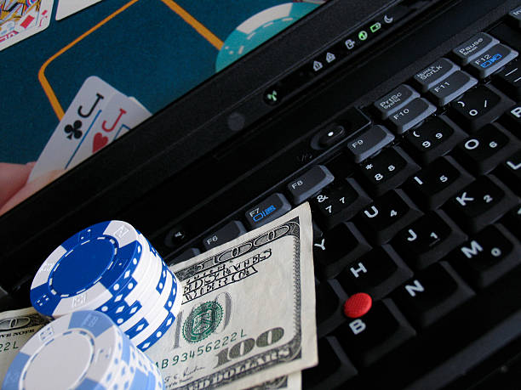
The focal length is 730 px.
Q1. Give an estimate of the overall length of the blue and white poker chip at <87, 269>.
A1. 1.5 in or so.

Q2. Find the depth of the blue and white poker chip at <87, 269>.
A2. Approximately 8.6 in.

